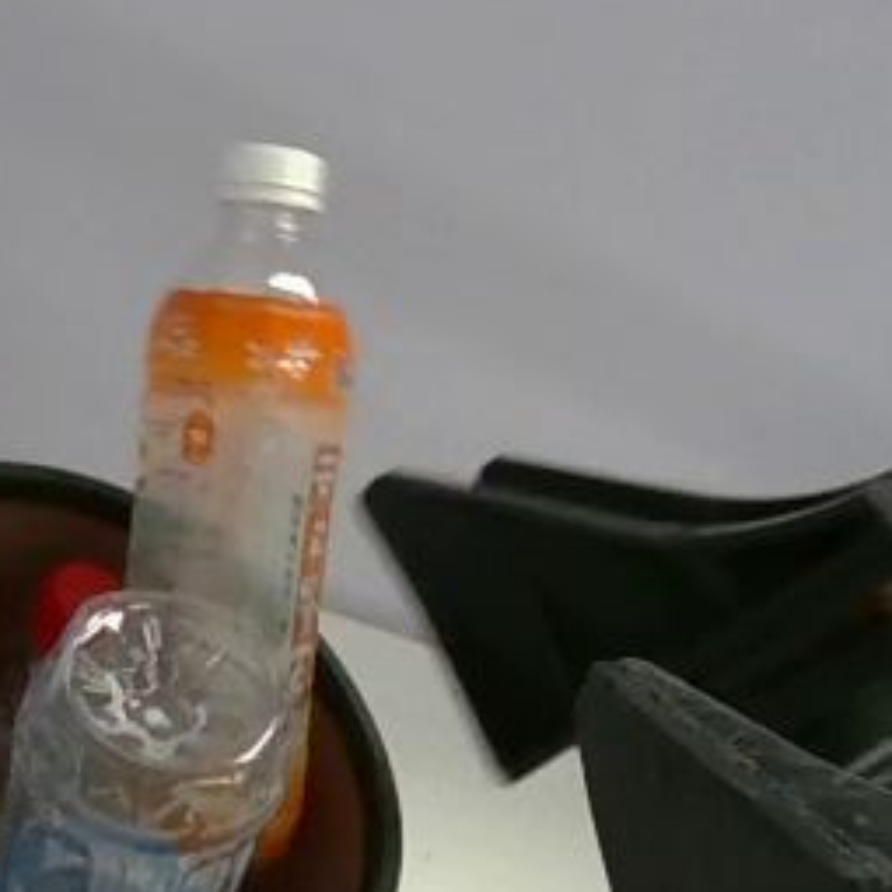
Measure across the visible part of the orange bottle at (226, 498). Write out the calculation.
Physical span ≈ 5.8 cm
Edge pixels: (139, 488), (330, 511)
Span in the image = √((330 − 139)² + (511 − 488)²) = 192 px
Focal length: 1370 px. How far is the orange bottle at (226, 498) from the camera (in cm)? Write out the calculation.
Depth = focal length × physical span / span in the image = 1370 × 5.8 / 192 = 41.4 cm
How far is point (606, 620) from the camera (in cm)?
29.9
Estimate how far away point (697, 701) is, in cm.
12.8
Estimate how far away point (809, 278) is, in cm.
77.2
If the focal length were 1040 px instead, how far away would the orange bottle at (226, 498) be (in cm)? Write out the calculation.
Depth = focal length × physical span / span in the image = 1040 × 5.8 / 192 = 31.4 cm
